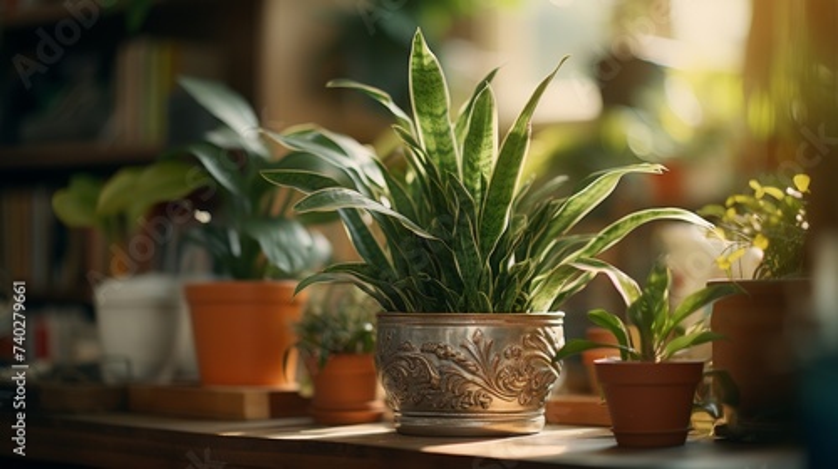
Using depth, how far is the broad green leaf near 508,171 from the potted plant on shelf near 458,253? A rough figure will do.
0.1 metres.

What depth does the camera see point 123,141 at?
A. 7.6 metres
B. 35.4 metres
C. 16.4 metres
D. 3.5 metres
D.

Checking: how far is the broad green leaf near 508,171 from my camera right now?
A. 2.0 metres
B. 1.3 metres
A.

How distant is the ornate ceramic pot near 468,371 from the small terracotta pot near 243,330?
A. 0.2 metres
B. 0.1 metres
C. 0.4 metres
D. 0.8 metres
C.

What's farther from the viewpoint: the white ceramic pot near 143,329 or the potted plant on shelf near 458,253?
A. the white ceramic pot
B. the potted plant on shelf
A.

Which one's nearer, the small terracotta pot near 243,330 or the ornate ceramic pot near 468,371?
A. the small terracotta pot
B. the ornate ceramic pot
B.

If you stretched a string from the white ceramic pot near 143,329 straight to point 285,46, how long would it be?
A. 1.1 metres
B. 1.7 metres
A.

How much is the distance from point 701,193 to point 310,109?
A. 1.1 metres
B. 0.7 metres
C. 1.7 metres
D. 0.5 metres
B.

